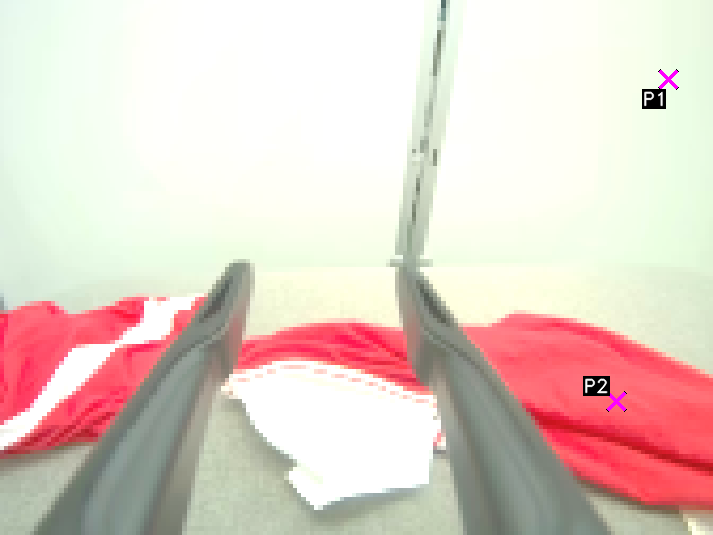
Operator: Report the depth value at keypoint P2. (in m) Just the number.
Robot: 0.292
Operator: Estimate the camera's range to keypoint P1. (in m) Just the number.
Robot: 0.858
